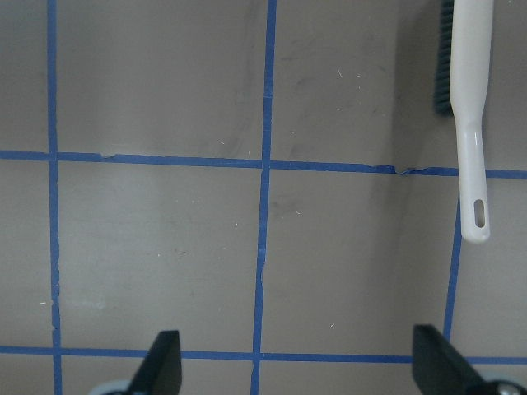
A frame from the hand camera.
how far left-right is the brush handle at (473, 14) relative to the hand
Use inches. -> right 7.6 in
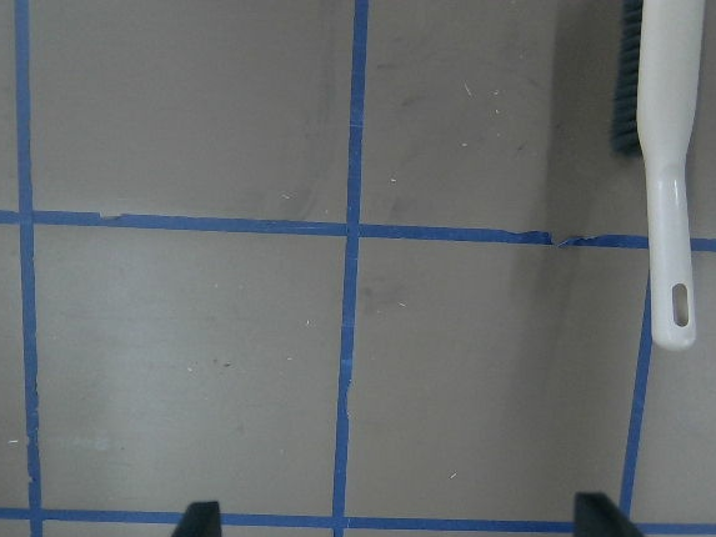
how far left-right is the brush handle at (670, 21) relative to the hand
Use inches. -> right 7.6 in
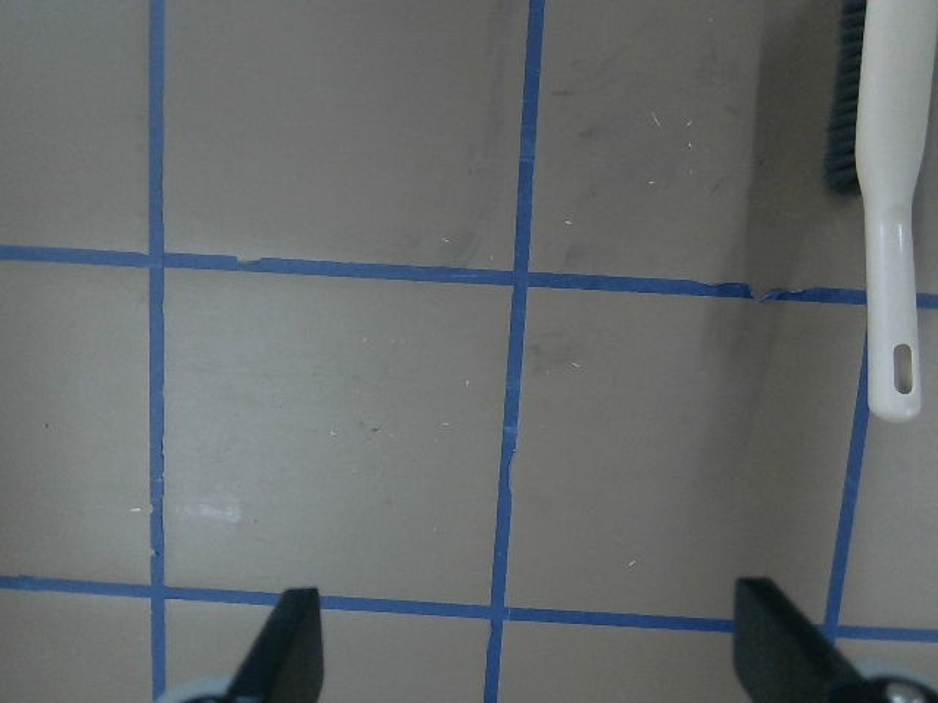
how far left-right is the brush handle at (900, 28) relative to the hand
Use inches. -> right 8.8 in
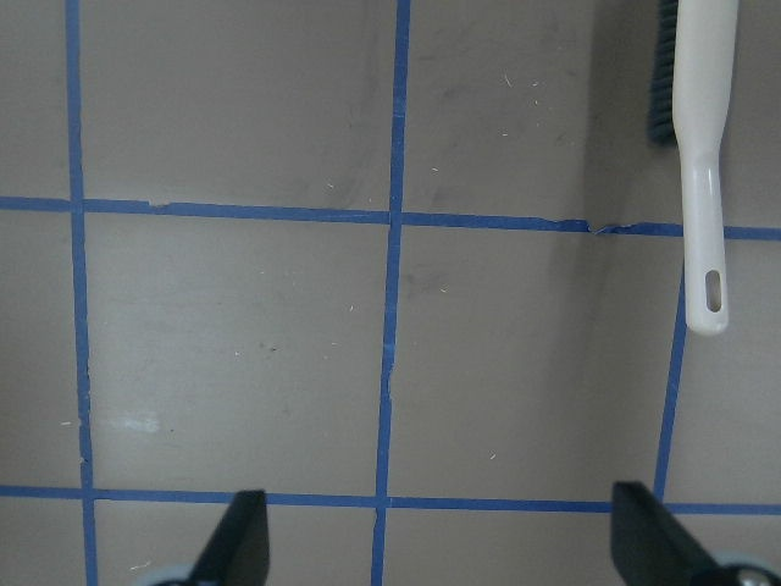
how far left-right is the brush handle at (705, 27) relative to the hand
Use inches. -> right 7.7 in
